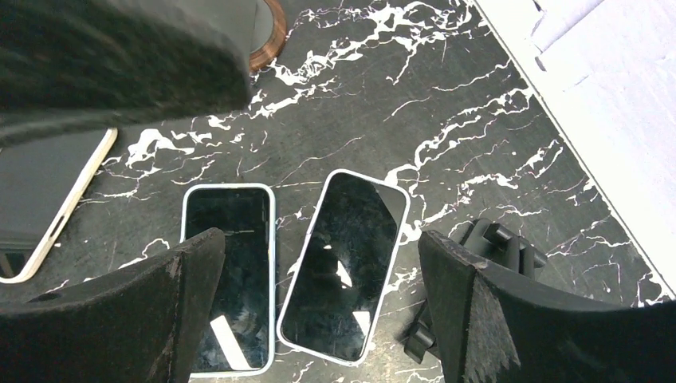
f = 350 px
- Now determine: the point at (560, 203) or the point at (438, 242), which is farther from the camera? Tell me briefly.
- The point at (560, 203) is further.
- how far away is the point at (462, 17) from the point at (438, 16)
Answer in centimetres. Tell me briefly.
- approx 2.6cm
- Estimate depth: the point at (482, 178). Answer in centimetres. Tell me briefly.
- Its depth is about 31.9cm.
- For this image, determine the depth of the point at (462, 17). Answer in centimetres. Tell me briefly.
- Close to 35.0cm.
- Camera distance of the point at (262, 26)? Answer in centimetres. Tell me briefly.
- 31.9cm or so.
